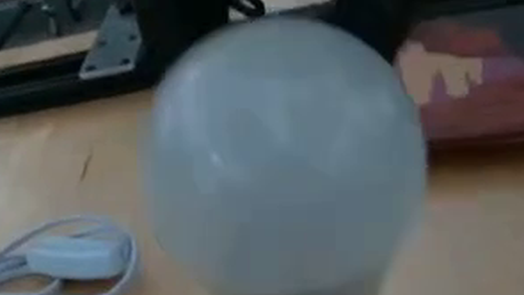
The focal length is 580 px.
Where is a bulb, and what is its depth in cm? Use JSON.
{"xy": [283, 150], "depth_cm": 9.7}
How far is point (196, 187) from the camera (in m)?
0.104
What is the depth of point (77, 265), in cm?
30.4
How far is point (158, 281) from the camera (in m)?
0.307
